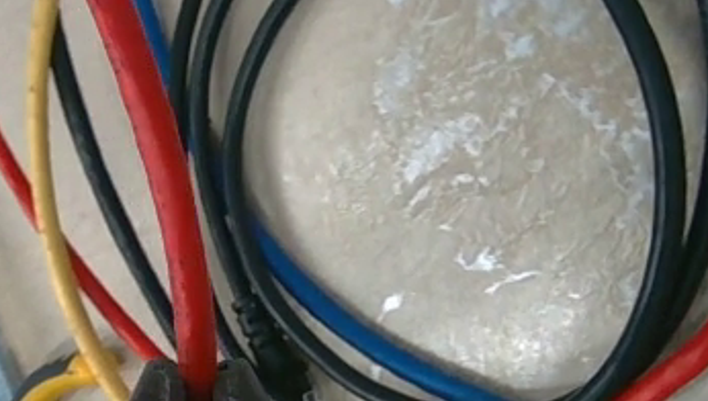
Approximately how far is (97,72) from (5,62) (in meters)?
0.050

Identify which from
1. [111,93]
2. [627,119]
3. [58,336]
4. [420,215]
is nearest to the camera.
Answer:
[627,119]

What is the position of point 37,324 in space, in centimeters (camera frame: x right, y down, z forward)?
(-11.4, 4.4, 30.5)

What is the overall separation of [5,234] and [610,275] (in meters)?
0.216

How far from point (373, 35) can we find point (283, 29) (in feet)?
0.087

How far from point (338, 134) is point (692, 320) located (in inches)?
3.51

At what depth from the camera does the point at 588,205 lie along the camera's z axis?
0.616 feet

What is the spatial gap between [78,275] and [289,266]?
0.227ft

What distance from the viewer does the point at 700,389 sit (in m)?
0.178

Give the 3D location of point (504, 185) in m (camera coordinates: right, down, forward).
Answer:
(0.031, -0.003, 0.197)

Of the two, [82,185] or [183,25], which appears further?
[82,185]

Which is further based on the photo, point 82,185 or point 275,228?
point 82,185

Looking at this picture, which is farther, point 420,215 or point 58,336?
point 58,336

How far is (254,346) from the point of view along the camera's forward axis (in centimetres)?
22.9

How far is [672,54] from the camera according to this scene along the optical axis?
0.577ft

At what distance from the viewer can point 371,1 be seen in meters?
0.212

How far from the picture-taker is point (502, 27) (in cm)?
19.5

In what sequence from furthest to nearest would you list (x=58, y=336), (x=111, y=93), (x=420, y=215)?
(x=58, y=336)
(x=111, y=93)
(x=420, y=215)

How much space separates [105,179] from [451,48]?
98 mm

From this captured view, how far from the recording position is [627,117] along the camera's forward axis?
0.182 metres

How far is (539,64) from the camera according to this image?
19.1 centimetres

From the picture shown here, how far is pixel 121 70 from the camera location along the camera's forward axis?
4.41 inches

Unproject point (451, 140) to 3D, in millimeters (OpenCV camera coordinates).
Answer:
(20, -13, 203)
